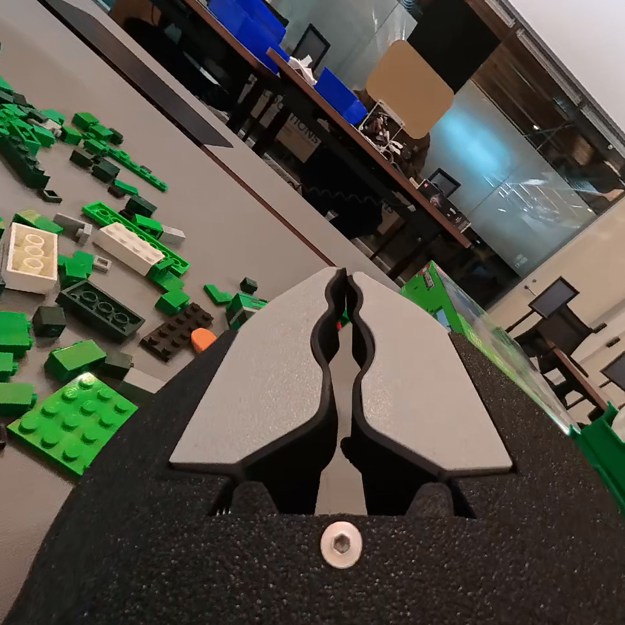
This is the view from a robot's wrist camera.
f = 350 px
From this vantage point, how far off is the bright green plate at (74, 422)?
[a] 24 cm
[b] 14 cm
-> [b]
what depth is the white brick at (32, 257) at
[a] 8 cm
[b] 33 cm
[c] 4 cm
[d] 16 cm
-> [d]
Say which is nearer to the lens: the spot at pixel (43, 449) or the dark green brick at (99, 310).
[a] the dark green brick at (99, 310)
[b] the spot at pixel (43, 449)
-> [b]
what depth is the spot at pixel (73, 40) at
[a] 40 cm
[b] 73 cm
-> [a]
